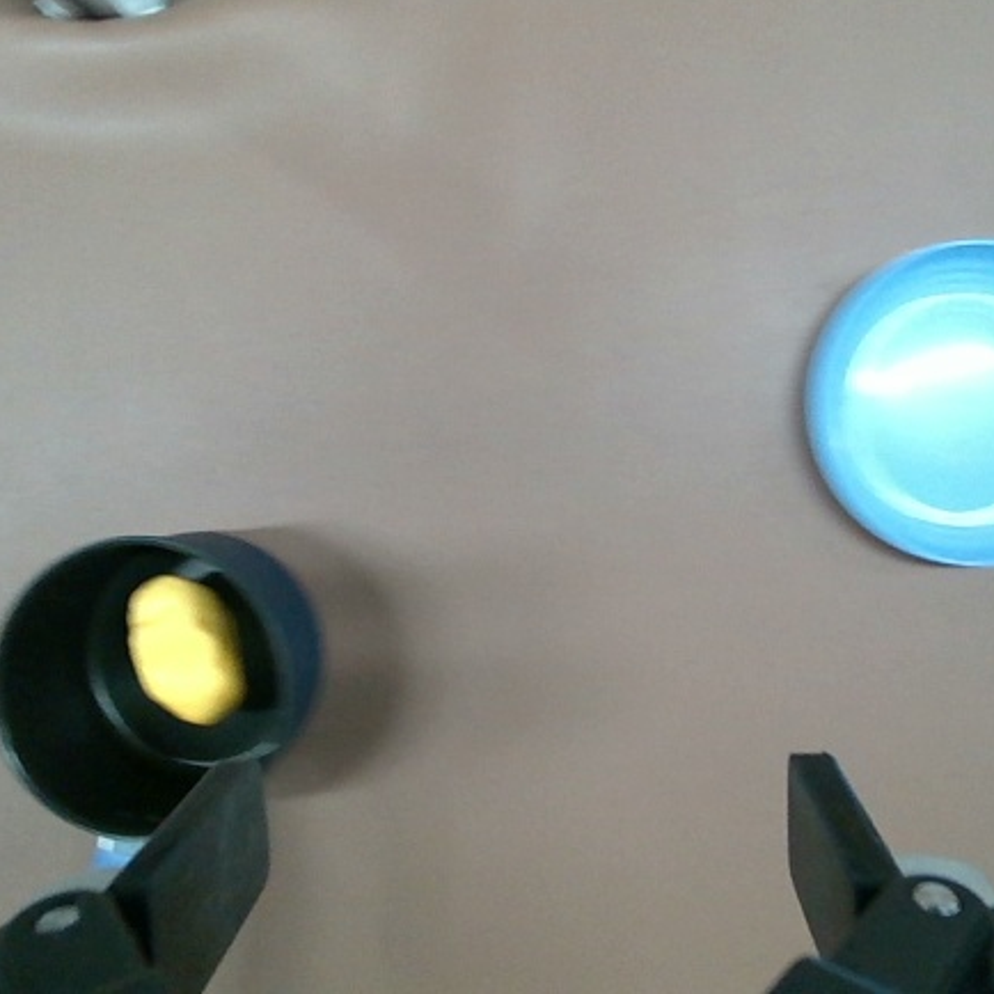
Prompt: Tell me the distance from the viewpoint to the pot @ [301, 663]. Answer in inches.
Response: 20.0 inches

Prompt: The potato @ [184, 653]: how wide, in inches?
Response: 2.4 inches

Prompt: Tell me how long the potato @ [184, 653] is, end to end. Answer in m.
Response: 0.091 metres

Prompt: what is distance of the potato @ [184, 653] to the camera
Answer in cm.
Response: 52.7 centimetres

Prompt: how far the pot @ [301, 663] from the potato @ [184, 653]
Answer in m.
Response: 0.080 metres

